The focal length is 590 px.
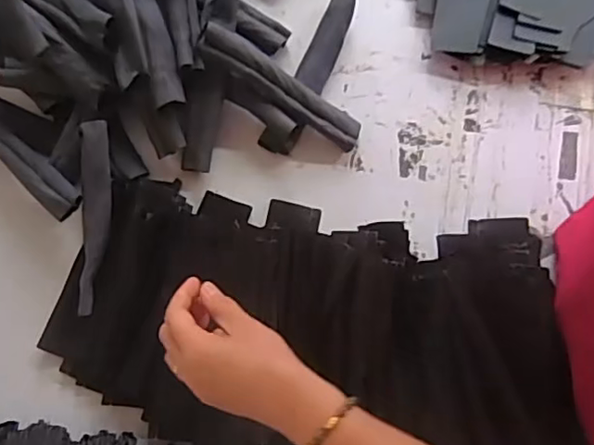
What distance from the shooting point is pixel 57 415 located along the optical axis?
0.549 metres

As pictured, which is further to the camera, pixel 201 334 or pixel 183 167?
pixel 183 167

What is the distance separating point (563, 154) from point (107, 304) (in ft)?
1.614

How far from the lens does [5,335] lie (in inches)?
22.56

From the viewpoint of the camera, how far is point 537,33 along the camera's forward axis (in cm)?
66.0

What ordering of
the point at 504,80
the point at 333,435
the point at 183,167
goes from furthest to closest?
the point at 504,80
the point at 183,167
the point at 333,435

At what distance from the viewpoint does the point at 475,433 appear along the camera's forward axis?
19.13 inches

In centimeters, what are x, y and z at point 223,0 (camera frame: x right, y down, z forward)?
(-7.6, -22.2, 59.7)

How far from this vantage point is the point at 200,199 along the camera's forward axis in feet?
1.985

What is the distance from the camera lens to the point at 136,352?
0.556 metres

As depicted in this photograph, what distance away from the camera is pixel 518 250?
22.99 inches

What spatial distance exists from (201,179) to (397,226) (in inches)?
8.02

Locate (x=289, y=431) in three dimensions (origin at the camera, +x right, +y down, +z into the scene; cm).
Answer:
(-0.6, 14.5, 40.5)

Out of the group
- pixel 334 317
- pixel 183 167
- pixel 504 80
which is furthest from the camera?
pixel 504 80

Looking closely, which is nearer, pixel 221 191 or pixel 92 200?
pixel 92 200

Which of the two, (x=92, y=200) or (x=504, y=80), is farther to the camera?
(x=504, y=80)

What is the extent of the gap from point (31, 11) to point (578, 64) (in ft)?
1.835

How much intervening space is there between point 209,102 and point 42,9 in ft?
0.609

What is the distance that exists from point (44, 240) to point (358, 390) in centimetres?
35.3

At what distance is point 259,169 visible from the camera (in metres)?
0.623

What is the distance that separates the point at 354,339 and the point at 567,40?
389 mm

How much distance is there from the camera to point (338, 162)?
0.636 m

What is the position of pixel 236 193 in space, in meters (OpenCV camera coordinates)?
(-0.064, -0.029, 0.611)
